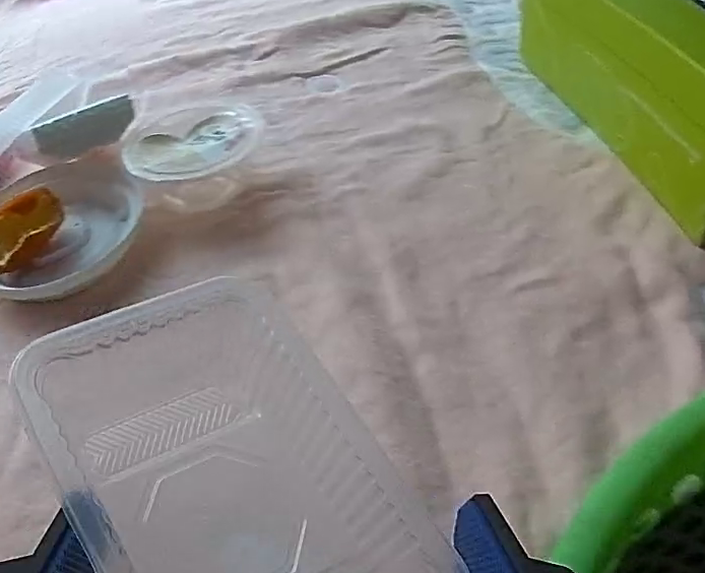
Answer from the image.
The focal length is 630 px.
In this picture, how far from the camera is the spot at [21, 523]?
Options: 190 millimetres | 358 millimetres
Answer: 190 millimetres
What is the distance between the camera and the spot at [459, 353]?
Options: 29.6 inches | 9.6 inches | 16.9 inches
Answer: 9.6 inches
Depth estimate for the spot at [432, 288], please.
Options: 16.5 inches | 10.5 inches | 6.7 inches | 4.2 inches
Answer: 10.5 inches
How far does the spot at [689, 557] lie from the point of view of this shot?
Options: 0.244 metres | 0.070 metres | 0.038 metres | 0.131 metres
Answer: 0.244 metres
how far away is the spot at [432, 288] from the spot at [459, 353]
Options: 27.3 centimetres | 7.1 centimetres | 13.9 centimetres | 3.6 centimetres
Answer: 3.6 centimetres
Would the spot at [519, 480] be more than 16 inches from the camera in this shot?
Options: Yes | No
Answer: No
